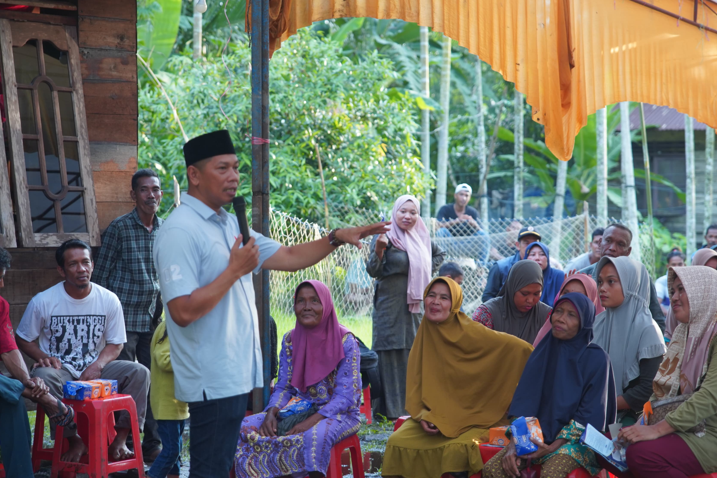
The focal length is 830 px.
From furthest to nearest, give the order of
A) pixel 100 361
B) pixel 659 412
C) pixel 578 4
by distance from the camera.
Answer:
pixel 578 4 > pixel 100 361 > pixel 659 412

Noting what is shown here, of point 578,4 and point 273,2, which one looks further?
point 578,4

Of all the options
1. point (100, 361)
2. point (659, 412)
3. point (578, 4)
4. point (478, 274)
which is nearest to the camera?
point (659, 412)

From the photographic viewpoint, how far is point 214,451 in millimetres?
3200

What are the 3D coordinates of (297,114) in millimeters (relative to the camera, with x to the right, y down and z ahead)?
(-892, -1831, 12102)

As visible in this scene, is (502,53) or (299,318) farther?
(502,53)

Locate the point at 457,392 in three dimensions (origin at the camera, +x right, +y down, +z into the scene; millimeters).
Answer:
(546, 846, 4603)

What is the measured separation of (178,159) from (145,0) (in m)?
2.56

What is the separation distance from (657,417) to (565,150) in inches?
104

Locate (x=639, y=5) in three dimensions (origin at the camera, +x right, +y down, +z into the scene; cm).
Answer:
(237, -197, 696)

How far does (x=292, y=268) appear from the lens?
136 inches

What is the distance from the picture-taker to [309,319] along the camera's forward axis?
4678 millimetres

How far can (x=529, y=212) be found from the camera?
20.8 meters

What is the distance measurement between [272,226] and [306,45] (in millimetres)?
4126

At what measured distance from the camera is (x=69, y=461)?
202 inches

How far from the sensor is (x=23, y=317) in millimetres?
5225

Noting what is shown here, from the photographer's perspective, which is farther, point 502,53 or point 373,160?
point 373,160

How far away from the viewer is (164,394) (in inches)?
182

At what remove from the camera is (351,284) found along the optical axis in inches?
398

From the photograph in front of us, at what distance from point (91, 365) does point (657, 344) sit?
11.2 ft

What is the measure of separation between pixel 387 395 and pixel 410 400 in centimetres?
239

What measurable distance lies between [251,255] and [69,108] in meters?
3.47

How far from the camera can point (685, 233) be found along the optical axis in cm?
1986
